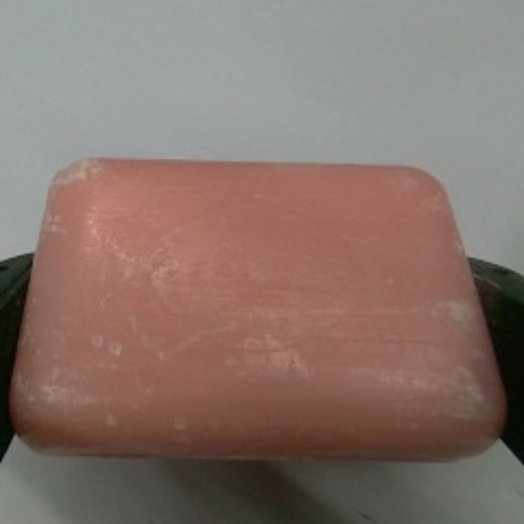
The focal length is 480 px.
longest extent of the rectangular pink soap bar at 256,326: 7.1 centimetres
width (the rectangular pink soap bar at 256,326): 4.9 centimetres
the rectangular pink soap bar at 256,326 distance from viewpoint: 7.1 centimetres
